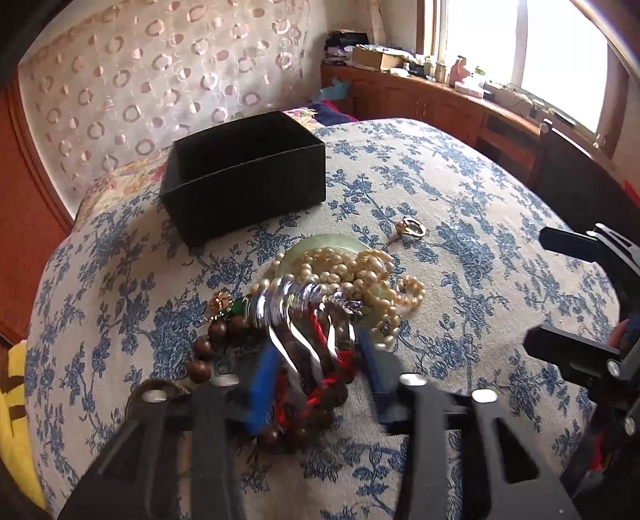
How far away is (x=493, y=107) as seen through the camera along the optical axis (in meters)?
0.79

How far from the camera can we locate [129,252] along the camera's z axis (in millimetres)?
188

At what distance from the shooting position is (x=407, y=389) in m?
0.07

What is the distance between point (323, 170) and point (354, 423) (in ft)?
0.58

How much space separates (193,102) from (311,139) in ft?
6.33

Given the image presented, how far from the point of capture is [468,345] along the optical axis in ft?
0.42

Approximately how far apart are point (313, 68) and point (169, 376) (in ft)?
7.67

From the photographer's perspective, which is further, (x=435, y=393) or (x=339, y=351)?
(x=339, y=351)

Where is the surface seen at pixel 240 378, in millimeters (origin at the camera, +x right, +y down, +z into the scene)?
(-28, 37, 78)

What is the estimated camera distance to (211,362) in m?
0.13

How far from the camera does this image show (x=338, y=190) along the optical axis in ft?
0.74

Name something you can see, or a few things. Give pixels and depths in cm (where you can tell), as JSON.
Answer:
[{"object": "pale green bangle", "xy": [320, 244]}, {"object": "pearl necklace", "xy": [352, 272]}, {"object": "wooden cabinet", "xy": [440, 104], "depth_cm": 100.6}, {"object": "open black box", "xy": [244, 176], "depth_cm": 16.0}, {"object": "bright window", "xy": [520, 44]}]

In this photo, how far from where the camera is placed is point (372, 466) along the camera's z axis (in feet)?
0.30

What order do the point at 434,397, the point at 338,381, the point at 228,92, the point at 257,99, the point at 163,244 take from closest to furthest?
the point at 434,397 < the point at 338,381 < the point at 163,244 < the point at 228,92 < the point at 257,99

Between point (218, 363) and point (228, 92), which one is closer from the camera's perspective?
point (218, 363)

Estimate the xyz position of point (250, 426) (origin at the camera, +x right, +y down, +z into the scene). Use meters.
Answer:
(-0.021, 0.046, 0.061)

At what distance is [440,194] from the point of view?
22.3 cm

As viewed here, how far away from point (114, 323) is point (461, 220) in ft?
1.03
